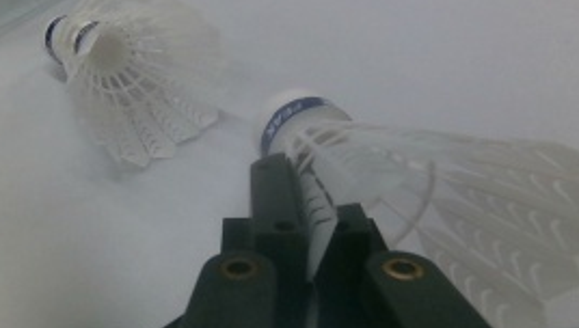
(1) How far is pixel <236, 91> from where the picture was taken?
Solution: roughly 21.4 cm
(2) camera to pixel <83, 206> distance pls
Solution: roughly 17.6 cm
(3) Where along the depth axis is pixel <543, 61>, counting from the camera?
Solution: roughly 21.1 cm
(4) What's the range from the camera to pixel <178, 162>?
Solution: roughly 18.8 cm
